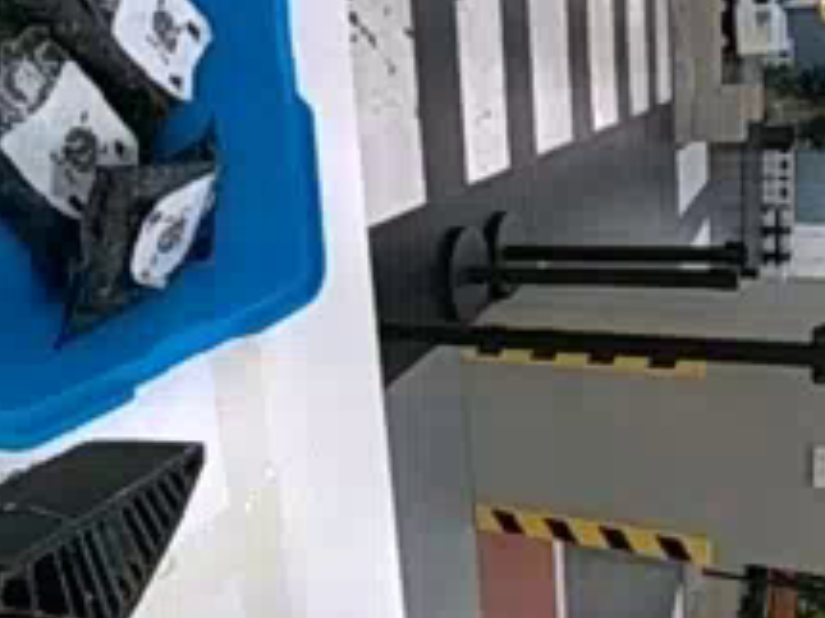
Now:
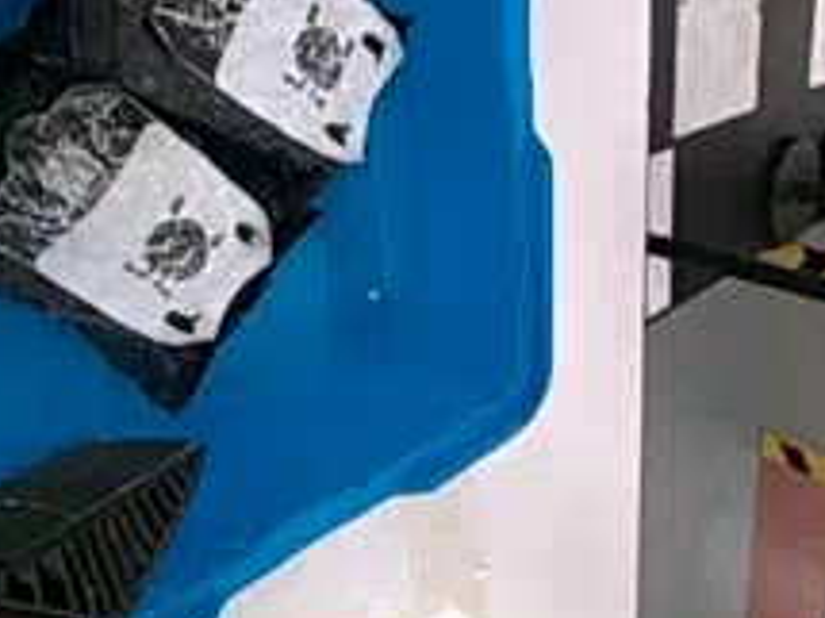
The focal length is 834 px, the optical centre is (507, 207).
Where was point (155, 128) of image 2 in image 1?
[70, 65]
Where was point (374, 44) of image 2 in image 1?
[192, 29]
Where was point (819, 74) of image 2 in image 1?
[474, 172]
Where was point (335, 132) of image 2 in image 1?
[174, 81]
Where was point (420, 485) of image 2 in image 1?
[250, 329]
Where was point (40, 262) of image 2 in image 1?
[3, 142]
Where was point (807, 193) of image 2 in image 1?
[481, 274]
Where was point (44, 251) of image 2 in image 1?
[7, 133]
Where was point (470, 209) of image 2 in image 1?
[257, 151]
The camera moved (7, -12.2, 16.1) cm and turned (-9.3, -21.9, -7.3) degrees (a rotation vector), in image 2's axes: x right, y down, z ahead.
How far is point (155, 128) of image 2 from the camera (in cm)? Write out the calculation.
Match in image 1: (70, 65)
Lens distortion: small
Without the rotation = (70, 65) rotated by (9.3, 21.9, 7.3) degrees = (440, -89)
Shift in x = 440 - 155 = 285 px
Pixels from centre = 440 - 507 = -67 px
Depth = (focal length * move right - pixels from centre * move ahead) / shift = (834 * 7 - (-67) * 16.1) / 285 = (5838 - (-1078.7)) / 285 = 6916.7 / 285 = 24.3 cm
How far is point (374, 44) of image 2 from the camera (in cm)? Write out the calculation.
Match in image 1: (192, 29)
Lens distortion: small
Without the rotation = (192, 29) rotated by (9.3, 21.9, 7.3) degrees = (550, -123)
Shift in x = 550 - 374 = 176 px
Pixels from centre = 550 - 507 = 43 px
Depth = (focal length * move right - pixels from centre * move ahead) / shift = (834 * 7 - 43 * 16.1) / 176 = (5838 - 692.3) / 176 = 5145.7 / 176 = 29.2 cm
